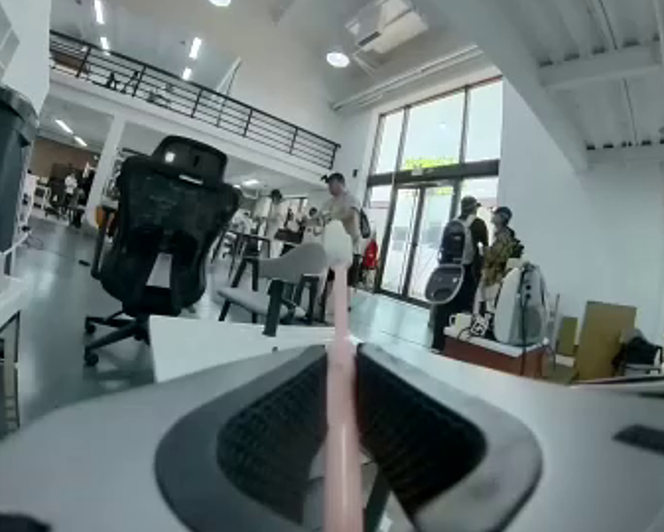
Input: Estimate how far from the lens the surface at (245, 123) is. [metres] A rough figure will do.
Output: 5.60
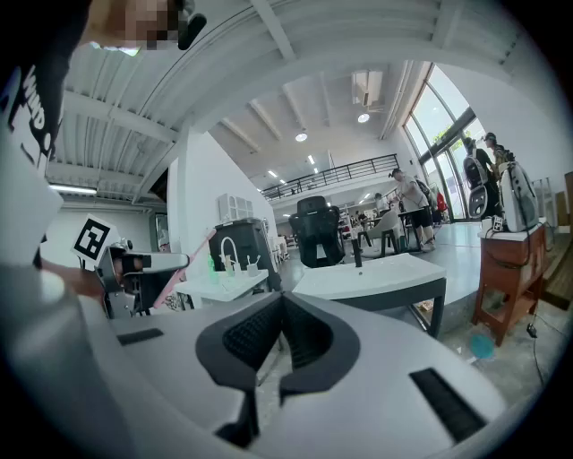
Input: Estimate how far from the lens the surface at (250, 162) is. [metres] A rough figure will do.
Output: 6.37
